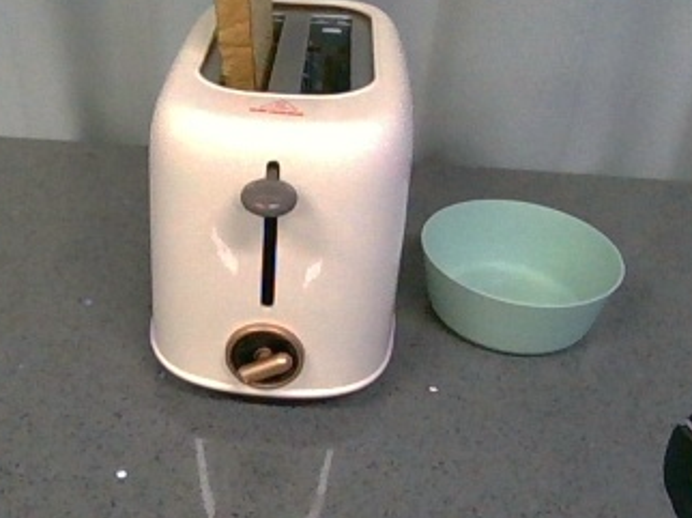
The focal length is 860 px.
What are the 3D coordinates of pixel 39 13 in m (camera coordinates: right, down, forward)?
(-0.239, -0.192, 0.646)

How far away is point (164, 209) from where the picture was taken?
1.298 ft

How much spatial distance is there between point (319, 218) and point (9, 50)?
41.3cm

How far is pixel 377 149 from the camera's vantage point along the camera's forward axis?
0.380m

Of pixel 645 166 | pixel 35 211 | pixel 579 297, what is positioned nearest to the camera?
pixel 579 297

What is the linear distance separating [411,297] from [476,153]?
222mm

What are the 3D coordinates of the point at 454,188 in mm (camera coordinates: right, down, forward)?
(85, -57, 700)

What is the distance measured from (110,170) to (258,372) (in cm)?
32.5

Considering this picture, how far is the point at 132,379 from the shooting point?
45.9 cm

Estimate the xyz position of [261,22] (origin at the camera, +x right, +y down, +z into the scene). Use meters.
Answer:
(-0.045, -0.124, 0.450)

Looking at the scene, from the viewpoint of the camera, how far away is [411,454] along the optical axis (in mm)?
435

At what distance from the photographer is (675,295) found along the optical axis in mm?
590

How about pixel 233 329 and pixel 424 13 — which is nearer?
pixel 233 329

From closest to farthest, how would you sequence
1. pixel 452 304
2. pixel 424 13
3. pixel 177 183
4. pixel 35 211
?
pixel 177 183
pixel 452 304
pixel 35 211
pixel 424 13

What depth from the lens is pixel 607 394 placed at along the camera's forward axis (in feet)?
1.615

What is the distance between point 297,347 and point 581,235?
0.744ft

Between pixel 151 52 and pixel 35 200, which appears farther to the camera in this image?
pixel 151 52

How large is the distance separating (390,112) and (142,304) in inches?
8.43

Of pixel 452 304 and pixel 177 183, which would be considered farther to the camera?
pixel 452 304

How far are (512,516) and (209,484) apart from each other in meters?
0.141

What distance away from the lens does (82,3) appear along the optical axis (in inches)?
26.00

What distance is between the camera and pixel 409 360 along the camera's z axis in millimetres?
499

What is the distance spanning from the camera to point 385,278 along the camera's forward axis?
1.378ft
